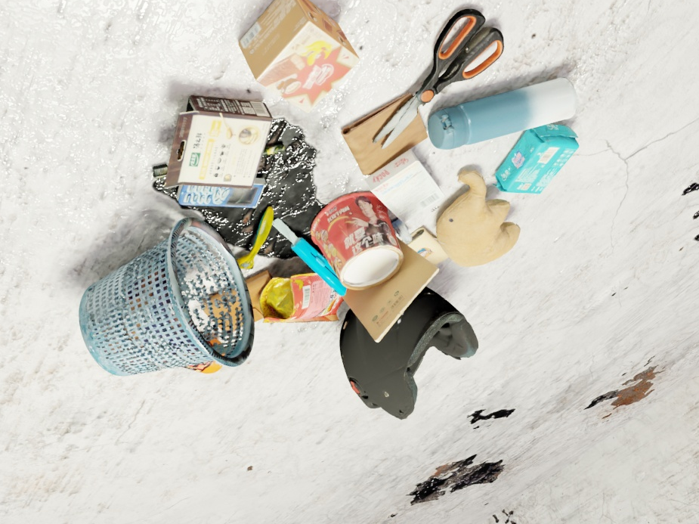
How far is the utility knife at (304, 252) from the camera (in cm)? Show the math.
Opposite edges: (274, 219), (346, 291)
Actual size across the line of sight: about 16.8 cm
Size in the image = sqrt((346 - 274)^2 + (291 - 219)^2) = 102 px
Focal length: about 690 px
Depth = focal length * actual size / size in the image = 690 * 16.8 / 102 = 113.6 cm
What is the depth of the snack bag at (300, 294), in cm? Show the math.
Opposite edges: (258, 300), (342, 297)
Actual size across the line of sight: about 14.9 cm
Size in the image = sqrt((342 - 258)^2 + (300 - 297)^2) = 84 px
Depth = focal length * actual size / size in the image = 690 * 14.9 / 84 = 122.4 cm
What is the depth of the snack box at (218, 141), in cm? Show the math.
Opposite edges: (172, 142), (266, 142)
Actual size across the line of sight: about 12.1 cm
Size in the image = 266 - 172 = 94 px
Depth = focal length * actual size / size in the image = 690 * 12.1 / 94 = 88.8 cm
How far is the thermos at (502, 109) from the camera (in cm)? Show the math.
Opposite edges: (427, 134), (576, 95)
Actual size across the line of sight: about 22.9 cm
Size in the image = sqrt((576 - 427)^2 + (134 - 95)^2) = 154 px
Depth = focal length * actual size / size in the image = 690 * 22.9 / 154 = 102.6 cm
